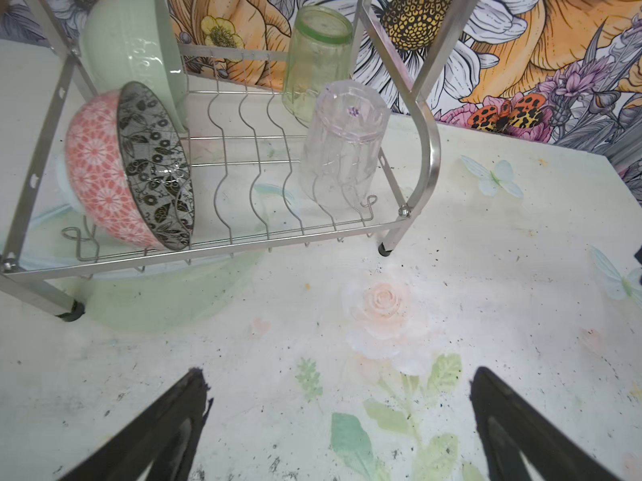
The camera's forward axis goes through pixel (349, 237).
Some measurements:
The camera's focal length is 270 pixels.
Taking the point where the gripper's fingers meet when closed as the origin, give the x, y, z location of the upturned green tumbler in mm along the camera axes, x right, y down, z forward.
(-23, -227, 193)

